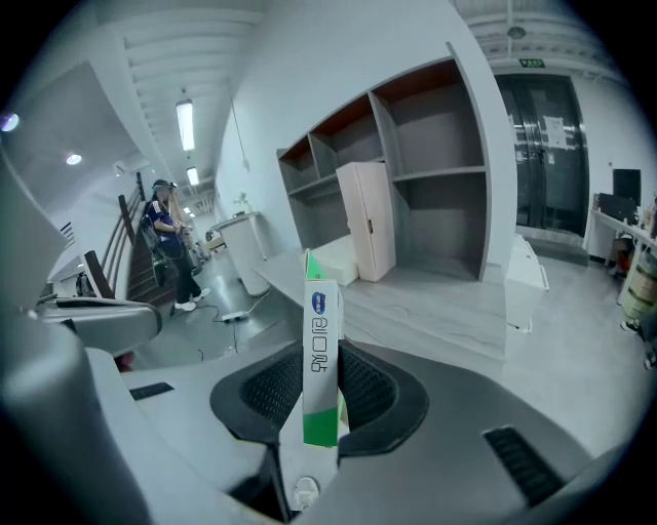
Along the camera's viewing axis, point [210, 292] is 1754 millimeters out.
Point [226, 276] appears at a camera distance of 2213 millimeters.
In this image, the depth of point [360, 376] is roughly 75 millimeters.
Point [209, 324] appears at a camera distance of 1111 millimeters.
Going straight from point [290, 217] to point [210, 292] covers 1561 millimeters.
